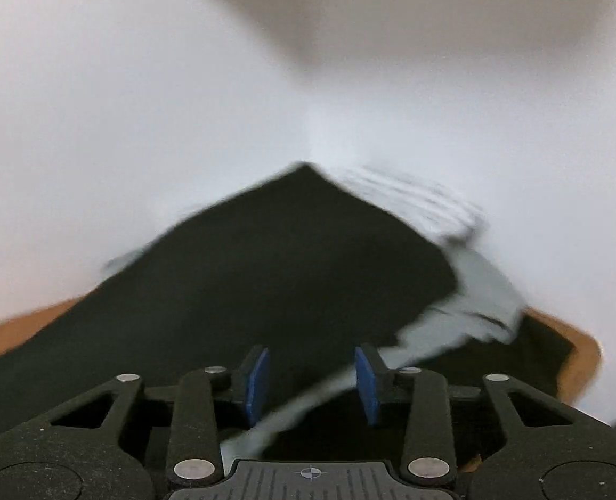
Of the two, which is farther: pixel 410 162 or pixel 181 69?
pixel 181 69

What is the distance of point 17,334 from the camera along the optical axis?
350 mm

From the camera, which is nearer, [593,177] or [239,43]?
[593,177]

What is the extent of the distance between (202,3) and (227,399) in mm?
564

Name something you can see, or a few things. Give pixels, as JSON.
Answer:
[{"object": "grey cloth", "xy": [479, 296]}]

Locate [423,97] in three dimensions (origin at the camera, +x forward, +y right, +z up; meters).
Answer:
(0.369, 0.116, 0.155)

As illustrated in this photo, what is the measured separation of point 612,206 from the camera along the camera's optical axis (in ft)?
0.743

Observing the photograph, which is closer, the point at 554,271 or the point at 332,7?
the point at 554,271

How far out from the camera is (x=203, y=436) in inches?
2.59

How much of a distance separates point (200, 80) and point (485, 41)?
382 millimetres

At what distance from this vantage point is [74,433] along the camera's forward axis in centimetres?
6.1

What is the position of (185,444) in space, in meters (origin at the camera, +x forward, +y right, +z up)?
(0.063, -0.022, -0.035)

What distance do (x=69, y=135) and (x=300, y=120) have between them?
0.339 meters

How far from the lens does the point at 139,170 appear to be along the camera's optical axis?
19.59 inches

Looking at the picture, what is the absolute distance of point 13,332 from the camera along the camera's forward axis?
0.356m

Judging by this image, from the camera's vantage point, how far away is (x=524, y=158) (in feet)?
0.941

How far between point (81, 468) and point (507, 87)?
35.1cm

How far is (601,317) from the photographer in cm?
25.0
